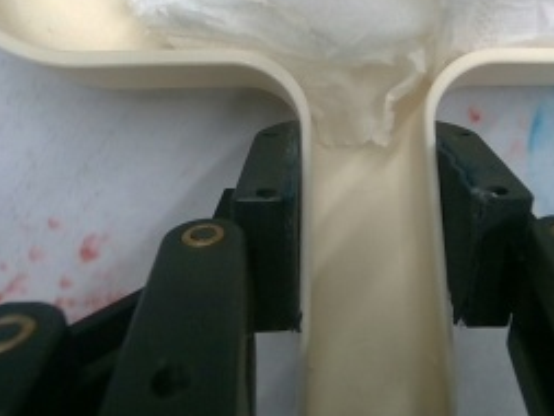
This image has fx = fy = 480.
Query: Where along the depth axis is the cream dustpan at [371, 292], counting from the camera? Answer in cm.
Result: Its depth is about 9.6 centimeters.
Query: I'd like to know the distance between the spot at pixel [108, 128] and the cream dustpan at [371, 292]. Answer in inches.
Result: Approximately 2.9 inches.
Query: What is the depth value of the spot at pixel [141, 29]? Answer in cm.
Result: Depth: 10.5 centimeters.
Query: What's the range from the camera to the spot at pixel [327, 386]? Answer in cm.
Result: Its depth is about 9.2 centimeters.
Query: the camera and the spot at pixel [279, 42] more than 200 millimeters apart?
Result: Nope
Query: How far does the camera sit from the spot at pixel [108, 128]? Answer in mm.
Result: Its depth is about 120 millimeters.
